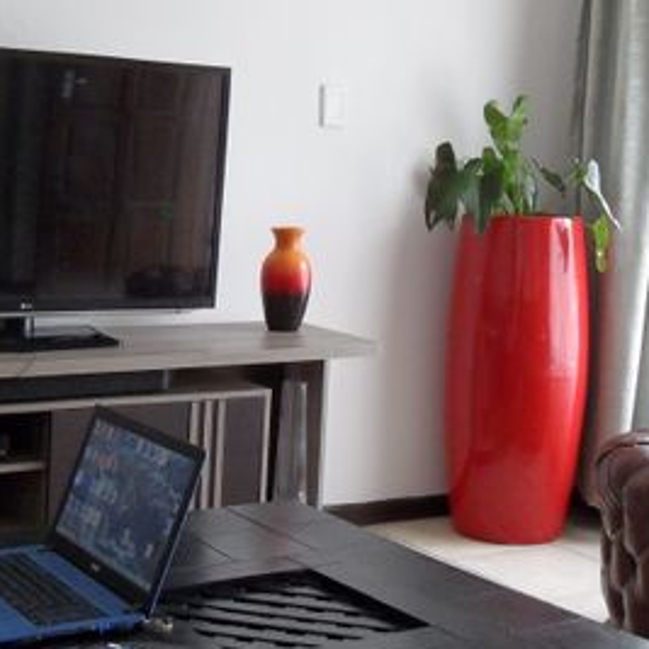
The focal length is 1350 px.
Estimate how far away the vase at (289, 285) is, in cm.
379.2
